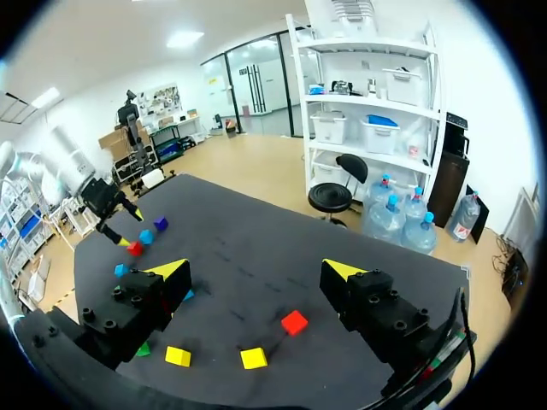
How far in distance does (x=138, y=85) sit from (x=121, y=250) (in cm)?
416.9

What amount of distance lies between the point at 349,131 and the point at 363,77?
1.837 feet

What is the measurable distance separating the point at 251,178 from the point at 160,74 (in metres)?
3.503

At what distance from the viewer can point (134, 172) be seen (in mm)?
2754

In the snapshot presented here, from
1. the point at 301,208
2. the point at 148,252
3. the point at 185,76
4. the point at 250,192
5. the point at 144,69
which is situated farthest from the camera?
the point at 185,76

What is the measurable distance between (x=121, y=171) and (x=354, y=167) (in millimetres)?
3620

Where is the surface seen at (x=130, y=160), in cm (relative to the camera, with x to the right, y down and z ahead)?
(-243.8, -72.3, 265.3)

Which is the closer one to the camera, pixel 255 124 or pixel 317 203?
pixel 317 203

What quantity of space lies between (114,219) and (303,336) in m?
0.812

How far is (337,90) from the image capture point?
111.0 centimetres

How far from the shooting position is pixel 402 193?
0.990 m

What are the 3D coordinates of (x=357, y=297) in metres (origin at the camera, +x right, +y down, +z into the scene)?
(0.042, 0.043, 0.062)

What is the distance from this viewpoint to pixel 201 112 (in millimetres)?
4061

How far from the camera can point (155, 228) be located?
50.7cm

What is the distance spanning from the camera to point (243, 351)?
190 mm

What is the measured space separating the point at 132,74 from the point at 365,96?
4363mm

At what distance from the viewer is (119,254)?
42.2cm

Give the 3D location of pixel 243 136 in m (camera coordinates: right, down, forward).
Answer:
(-0.424, -1.433, 3.941)

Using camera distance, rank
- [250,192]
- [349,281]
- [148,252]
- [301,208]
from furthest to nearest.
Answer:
[250,192], [301,208], [148,252], [349,281]

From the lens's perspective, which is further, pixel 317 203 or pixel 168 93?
pixel 168 93

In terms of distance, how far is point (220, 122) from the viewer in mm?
4160

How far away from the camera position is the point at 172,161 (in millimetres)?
3390
